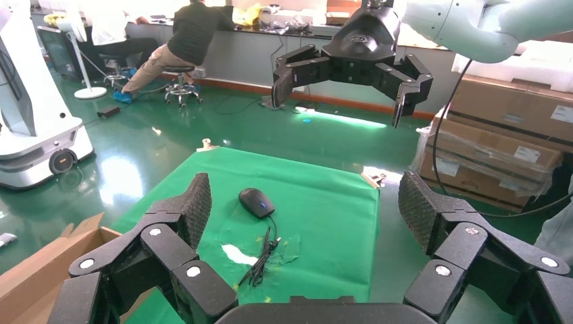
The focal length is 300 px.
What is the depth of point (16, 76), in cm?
176.6
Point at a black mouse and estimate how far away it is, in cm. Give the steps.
Pixel: (257, 201)
Edges: (247, 211), (264, 194)
Size in pixels = √((264 - 247)² + (211 - 194)²) = 24 px
True size ≈ 5.8 cm
Distance = focal length × true size / size in pixels = 300 × 5.8 / 24 = 72.5 cm
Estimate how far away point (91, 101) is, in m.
3.190
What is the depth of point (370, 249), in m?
0.628
